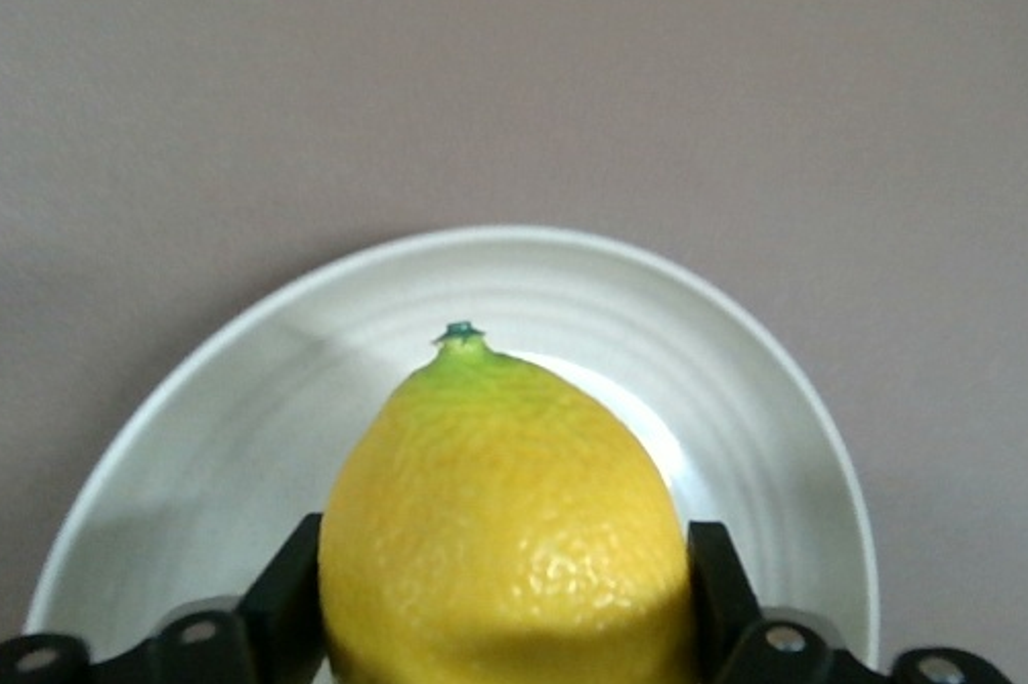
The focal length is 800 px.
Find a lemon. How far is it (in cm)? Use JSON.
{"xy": [506, 592], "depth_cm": 11.1}
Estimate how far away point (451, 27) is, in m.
0.21
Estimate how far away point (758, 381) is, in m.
0.21
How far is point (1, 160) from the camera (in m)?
0.17
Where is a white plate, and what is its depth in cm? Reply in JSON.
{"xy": [238, 445], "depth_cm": 17.3}
